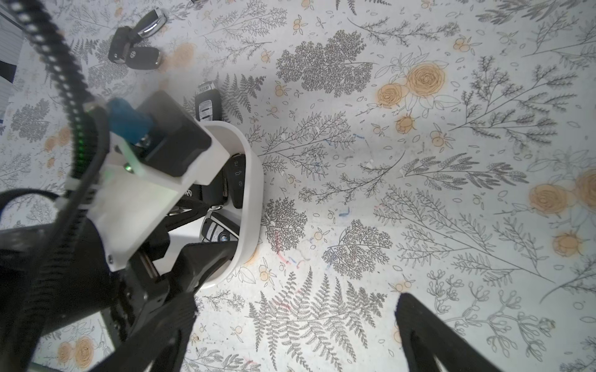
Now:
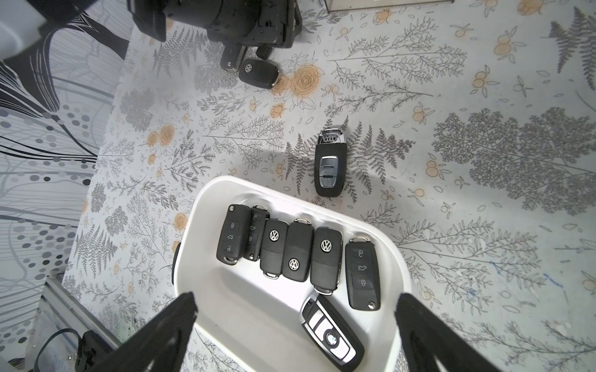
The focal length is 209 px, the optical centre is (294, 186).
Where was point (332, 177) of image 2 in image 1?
[209, 116]
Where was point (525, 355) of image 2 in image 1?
[353, 192]
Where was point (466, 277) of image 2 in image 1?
[312, 156]
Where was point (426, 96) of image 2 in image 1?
[267, 43]
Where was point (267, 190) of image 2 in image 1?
hidden
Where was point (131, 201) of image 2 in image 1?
[31, 210]
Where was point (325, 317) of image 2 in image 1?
[217, 225]
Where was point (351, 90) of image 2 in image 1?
[218, 53]
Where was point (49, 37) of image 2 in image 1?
out of view
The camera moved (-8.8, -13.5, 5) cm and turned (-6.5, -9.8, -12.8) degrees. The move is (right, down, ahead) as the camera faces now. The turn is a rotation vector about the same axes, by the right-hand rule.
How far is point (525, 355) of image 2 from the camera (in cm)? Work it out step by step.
Same point in image 1: (353, 192)
Lens distortion: small, but non-square pixels can throw off triangulation
Depth by eye ≈ 17.8 cm
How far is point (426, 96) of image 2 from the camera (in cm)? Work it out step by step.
Same point in image 1: (267, 43)
Lens distortion: small, but non-square pixels can throw off triangulation
Depth by eye ≈ 23.3 cm
